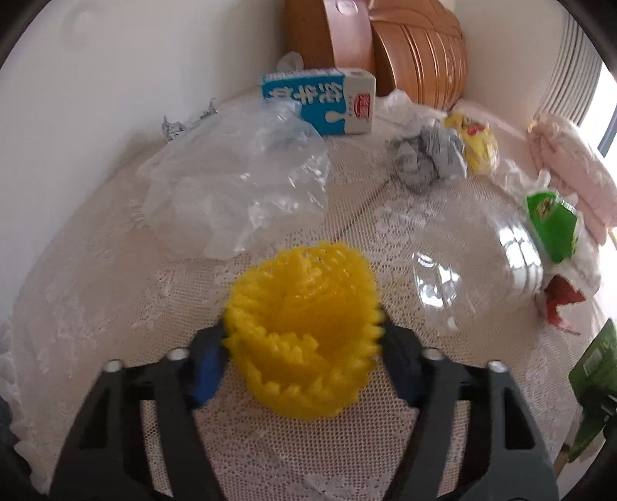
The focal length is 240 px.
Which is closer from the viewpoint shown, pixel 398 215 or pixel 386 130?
pixel 398 215

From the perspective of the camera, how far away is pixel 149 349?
0.120 meters

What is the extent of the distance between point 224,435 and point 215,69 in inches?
16.23

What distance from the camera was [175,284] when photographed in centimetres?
14.3

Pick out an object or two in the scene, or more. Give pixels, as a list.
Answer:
- green pouch (596, 370)

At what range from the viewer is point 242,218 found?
119 millimetres

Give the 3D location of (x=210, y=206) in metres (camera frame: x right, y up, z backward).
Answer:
(-0.050, 0.024, -0.120)

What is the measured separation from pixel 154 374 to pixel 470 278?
18.4 cm

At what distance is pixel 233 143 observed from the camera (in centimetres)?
14.9

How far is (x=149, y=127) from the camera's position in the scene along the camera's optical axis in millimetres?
242

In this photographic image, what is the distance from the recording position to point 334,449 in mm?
91

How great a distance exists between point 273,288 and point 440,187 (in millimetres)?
172

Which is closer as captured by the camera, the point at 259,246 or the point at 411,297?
the point at 411,297

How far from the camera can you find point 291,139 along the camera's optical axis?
151 mm

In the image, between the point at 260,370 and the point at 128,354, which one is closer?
the point at 260,370

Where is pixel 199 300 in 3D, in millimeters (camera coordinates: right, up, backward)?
(-66, -31, -137)

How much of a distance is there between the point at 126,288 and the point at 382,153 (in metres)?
0.247

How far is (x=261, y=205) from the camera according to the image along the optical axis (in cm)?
12.2
